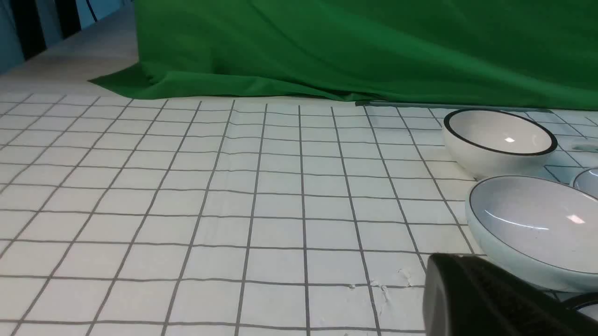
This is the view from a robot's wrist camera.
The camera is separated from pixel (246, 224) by 37.2 cm.
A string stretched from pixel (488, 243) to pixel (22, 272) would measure 34.6 cm.
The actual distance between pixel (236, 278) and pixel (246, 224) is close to 6.5 cm.
